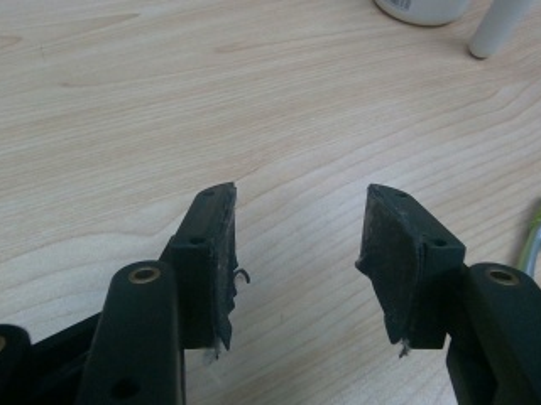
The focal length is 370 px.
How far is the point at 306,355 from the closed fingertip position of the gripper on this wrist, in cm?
5.8

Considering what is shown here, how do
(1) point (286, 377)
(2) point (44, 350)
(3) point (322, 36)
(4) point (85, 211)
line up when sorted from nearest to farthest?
1. (2) point (44, 350)
2. (1) point (286, 377)
3. (4) point (85, 211)
4. (3) point (322, 36)

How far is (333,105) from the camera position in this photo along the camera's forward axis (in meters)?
0.209

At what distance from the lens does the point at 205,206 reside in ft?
0.309

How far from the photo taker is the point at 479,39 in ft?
0.761

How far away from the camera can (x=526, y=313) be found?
0.060 m

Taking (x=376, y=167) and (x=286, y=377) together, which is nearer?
(x=286, y=377)

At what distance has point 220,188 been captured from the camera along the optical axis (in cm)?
10.9

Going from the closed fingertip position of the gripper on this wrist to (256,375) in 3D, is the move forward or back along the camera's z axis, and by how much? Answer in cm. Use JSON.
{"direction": "forward", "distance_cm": 2.1}

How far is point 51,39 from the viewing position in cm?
22.0

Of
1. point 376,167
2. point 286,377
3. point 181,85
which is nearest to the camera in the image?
point 286,377

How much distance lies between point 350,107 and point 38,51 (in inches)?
7.40

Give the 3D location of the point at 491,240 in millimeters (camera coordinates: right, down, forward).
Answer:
(103, 18, 171)

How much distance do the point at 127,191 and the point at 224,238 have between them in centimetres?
10.1

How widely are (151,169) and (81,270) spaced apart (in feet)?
0.184

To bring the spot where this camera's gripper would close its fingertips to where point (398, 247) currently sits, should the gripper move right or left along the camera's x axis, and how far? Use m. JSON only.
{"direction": "right", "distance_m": 0.021}

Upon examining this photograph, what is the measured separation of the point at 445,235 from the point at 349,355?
8.1 cm

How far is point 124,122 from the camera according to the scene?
19.1 centimetres

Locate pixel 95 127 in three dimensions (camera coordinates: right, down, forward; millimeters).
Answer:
(-91, -39, 188)

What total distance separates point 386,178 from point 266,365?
0.107m

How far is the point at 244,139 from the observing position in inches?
7.53

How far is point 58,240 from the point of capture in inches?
6.09

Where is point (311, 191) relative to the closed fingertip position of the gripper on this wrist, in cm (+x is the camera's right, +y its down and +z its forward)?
(1.1, -1.2, 6.5)

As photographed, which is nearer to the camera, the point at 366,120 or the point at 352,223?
the point at 352,223

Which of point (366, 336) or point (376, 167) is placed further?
point (376, 167)

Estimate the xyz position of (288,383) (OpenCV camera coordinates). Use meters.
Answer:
(0.007, 0.066, 0.133)

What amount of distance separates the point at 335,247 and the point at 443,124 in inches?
4.13
